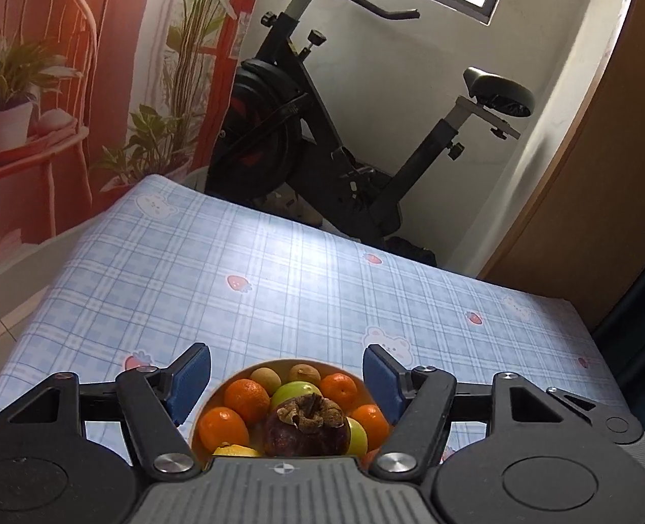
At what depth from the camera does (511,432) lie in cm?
6.6

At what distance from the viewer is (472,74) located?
0.82 metres

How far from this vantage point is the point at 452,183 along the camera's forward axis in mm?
1307

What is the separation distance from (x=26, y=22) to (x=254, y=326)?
2.034ft

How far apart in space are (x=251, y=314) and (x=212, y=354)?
0.07m

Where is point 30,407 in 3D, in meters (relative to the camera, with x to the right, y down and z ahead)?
(-0.068, 0.035, 0.065)

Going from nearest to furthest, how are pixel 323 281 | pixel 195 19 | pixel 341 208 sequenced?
pixel 323 281 → pixel 195 19 → pixel 341 208

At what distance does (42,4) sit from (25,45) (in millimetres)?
77

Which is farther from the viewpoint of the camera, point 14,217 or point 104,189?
point 104,189

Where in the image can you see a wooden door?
[622,172]

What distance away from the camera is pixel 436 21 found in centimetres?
104.5

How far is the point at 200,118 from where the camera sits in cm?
98.4

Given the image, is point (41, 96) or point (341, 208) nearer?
point (41, 96)

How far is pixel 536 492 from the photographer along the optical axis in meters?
0.05

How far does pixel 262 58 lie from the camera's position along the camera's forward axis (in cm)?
106.0

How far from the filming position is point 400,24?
110.0 cm

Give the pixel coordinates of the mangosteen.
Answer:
(307, 425)

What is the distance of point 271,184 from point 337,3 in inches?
28.34

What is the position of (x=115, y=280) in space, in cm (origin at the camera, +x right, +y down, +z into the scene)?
(-21.3, 1.9, 34.8)

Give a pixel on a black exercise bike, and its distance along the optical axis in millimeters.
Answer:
(316, 119), 1094 millimeters
